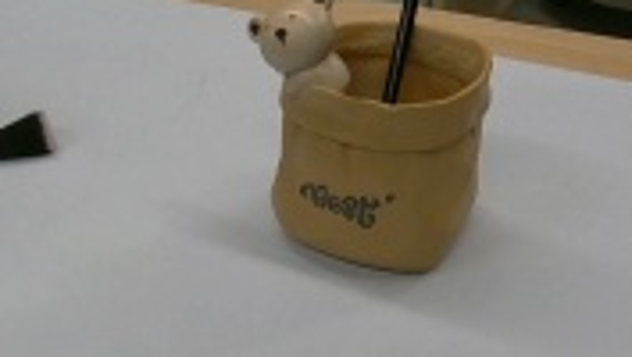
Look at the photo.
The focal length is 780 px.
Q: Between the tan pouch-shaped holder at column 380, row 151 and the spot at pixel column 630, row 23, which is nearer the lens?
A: the tan pouch-shaped holder at column 380, row 151
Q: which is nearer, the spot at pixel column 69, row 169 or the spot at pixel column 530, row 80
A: the spot at pixel column 69, row 169
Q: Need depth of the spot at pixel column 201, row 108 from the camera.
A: 42.9 centimetres
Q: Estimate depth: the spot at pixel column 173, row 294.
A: 30.4 centimetres
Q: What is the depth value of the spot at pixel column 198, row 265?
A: 31.9 centimetres
